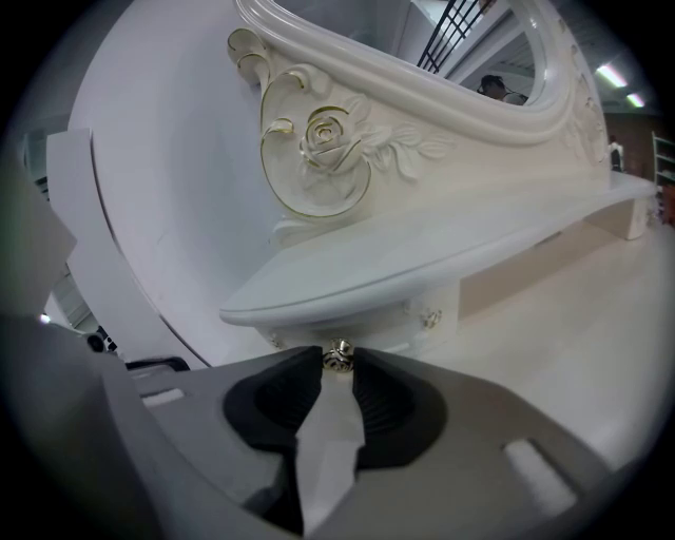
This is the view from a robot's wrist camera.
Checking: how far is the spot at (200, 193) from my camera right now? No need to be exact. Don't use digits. Two hundred twenty-two millimetres
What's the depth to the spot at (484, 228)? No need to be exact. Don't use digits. Seventy-one millimetres
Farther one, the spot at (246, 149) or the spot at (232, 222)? The spot at (232, 222)
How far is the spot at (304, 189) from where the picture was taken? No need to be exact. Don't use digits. One hundred seventy-four millimetres
